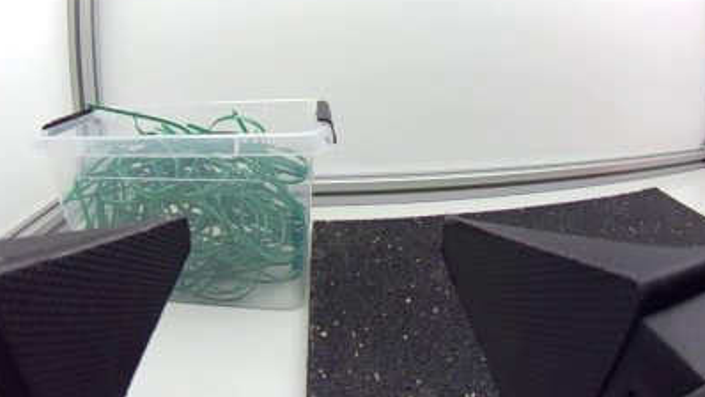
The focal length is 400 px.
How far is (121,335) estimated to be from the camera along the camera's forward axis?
0.07 metres

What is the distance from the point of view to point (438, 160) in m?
0.66

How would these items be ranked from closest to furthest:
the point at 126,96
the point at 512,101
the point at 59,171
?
the point at 59,171 < the point at 126,96 < the point at 512,101

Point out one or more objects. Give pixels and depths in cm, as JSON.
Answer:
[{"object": "bin", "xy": [195, 208], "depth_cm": 31.8}]

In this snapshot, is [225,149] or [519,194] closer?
[225,149]

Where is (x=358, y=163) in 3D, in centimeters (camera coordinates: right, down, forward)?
(1.0, -5.5, 64.8)

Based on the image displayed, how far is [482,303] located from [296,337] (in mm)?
275

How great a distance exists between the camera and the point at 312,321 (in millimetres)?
343

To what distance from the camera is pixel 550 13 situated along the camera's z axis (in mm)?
579

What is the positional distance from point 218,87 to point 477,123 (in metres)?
0.42

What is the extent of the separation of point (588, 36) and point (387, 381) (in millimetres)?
664

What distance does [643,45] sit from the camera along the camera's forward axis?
61.4 centimetres

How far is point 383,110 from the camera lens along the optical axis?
61.9 centimetres

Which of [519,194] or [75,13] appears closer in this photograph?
[75,13]

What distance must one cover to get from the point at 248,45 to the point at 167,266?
544 mm

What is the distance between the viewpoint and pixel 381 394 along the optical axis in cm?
26.4

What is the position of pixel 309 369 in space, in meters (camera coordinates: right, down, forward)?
(-0.030, 0.132, 0.287)

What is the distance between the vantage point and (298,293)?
37.1cm
